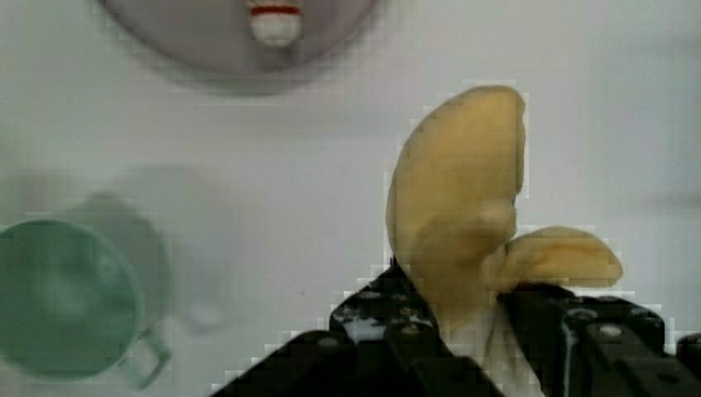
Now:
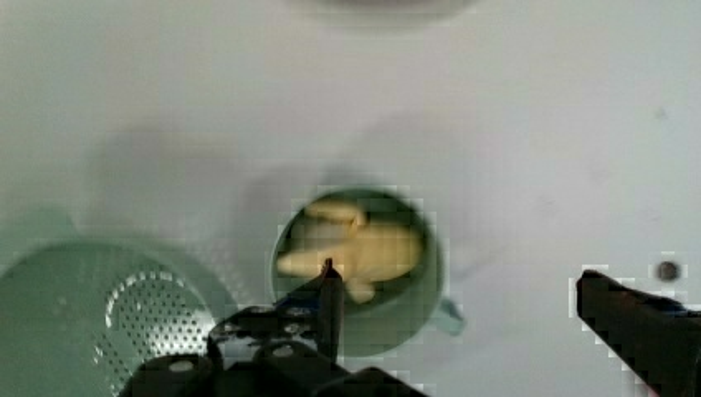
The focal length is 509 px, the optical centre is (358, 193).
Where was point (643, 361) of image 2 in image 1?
on the gripper
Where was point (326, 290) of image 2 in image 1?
on the gripper
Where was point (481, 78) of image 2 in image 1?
out of view
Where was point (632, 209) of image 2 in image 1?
out of view
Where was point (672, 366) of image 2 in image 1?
on the gripper
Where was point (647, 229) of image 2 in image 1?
out of view
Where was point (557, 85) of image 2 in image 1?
out of view
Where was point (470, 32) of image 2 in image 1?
out of view
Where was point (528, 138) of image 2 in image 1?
out of view
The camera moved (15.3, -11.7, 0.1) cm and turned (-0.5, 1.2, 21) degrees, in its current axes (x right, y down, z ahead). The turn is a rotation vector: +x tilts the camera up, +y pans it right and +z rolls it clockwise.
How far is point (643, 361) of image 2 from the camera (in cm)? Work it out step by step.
Match in image 1: it moves with the camera, so can't triangulate
Estimated depth ≈ 13.4 cm
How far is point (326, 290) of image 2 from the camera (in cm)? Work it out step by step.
Match in image 1: it moves with the camera, so can't triangulate
Estimated depth ≈ 13.7 cm
